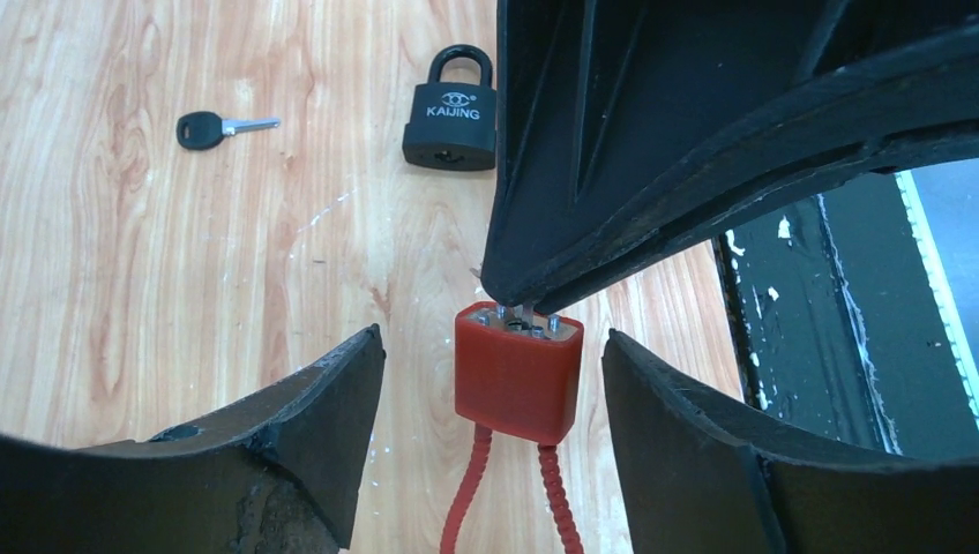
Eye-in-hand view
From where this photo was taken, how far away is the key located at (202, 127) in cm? About 31.9 cm
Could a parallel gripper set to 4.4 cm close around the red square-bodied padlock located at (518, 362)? Yes
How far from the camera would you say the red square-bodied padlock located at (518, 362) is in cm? About 12.7 cm
